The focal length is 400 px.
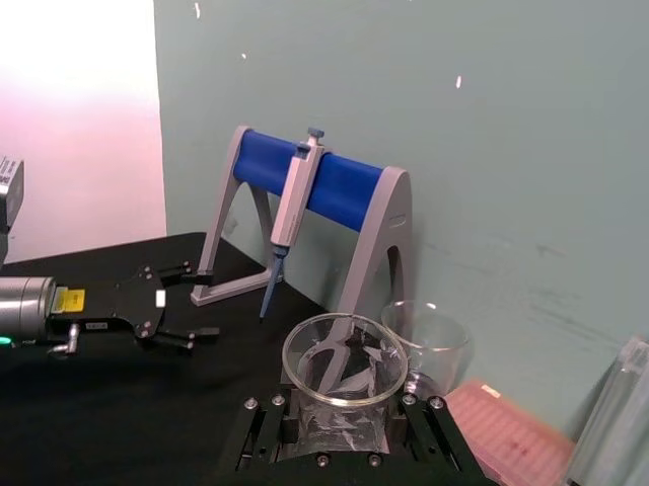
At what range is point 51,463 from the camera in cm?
35.9

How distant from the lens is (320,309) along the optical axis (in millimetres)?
654

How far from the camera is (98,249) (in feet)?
2.457

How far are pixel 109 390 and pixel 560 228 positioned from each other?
0.500 m

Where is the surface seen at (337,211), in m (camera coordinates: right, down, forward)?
(0.017, -0.035, 0.439)

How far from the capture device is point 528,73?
0.363 meters

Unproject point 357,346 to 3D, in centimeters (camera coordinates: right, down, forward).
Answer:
(1.5, 4.3, 16.5)

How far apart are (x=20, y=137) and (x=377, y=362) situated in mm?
997

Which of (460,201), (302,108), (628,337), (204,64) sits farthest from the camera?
(204,64)

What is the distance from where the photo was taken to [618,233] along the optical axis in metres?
0.334

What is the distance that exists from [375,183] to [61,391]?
41.0 centimetres

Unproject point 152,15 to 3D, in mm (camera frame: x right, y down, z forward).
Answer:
(-397, -536, 928)

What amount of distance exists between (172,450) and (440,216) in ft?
1.228

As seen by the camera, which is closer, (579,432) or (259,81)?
(579,432)

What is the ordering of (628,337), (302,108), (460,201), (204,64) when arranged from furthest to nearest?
(204,64) → (302,108) → (460,201) → (628,337)

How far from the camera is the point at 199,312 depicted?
606 mm

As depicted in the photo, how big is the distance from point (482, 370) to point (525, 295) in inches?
4.35

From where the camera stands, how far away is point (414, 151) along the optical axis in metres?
0.473

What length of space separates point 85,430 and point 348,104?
1.587 ft

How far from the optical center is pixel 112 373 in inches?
18.49

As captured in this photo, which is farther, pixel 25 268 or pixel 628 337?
pixel 25 268

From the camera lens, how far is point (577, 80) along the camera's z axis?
336mm

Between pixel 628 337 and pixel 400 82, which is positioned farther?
pixel 400 82
